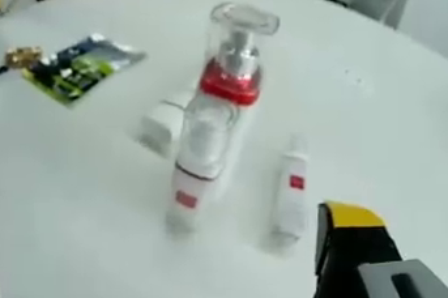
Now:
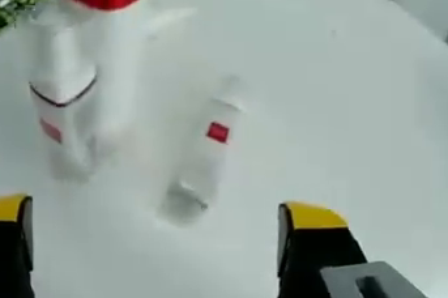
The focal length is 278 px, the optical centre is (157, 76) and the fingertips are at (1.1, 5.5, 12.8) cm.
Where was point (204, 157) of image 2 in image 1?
[292, 203]
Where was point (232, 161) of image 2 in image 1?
[309, 201]
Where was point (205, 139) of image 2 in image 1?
[290, 189]
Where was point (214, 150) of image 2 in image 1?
[297, 196]
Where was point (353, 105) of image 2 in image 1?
[386, 141]
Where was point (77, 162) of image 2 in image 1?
[196, 220]
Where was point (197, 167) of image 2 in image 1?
[291, 212]
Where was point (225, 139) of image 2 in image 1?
[302, 186]
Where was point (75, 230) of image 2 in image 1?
[197, 274]
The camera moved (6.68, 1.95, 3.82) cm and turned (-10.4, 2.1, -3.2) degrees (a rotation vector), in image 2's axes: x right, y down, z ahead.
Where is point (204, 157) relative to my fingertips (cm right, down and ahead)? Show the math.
In image 1: (292, 203)
Lens distortion: too large to triangulate
Estimated depth ≈ 17.4 cm
Right of the camera ≈ 3.1 cm
Down from the camera ≈ 5.3 cm
Offset = (right, down, depth) - fingertips = (3.1, 5.3, 17.4) - (1.1, 5.5, 12.8) = (2.0, -0.2, 4.6) cm
Between the fingers? no
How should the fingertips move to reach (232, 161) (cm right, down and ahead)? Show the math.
In image 1: (309, 201)
Lens distortion: too large to triangulate
Estimated depth ≈ 20.4 cm
Right of the camera ≈ 5.9 cm
Down from the camera ≈ 6.6 cm
Offset = (right, down, depth) - fingertips = (5.9, 6.6, 20.4) - (1.1, 5.5, 12.8) = (4.8, 1.1, 7.6) cm
Between the fingers? no
